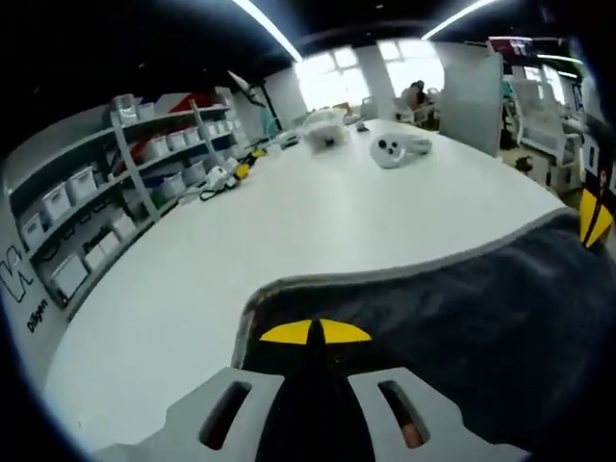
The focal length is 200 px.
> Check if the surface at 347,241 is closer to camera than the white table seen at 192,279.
Yep.
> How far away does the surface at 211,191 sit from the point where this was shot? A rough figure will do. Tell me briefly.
Around 65 cm.
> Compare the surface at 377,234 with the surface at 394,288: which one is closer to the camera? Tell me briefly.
Looks like the surface at 394,288.
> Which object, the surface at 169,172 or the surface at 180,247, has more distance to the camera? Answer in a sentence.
The surface at 169,172 is further away.
